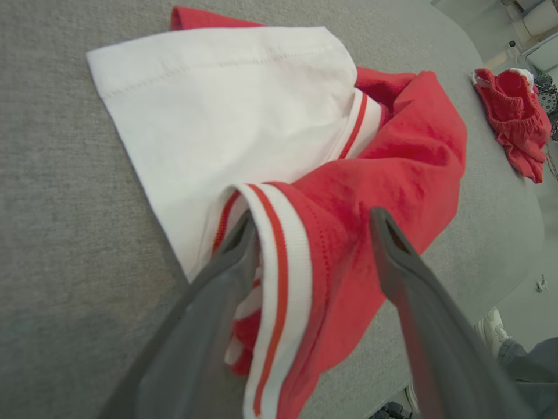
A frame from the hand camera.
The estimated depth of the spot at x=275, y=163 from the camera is 0.130 metres.
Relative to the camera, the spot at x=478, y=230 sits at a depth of 0.287 metres.
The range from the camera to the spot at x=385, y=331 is 0.186 metres.
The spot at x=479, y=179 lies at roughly 0.309 metres from the camera.
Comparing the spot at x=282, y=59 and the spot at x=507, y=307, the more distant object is the spot at x=507, y=307.
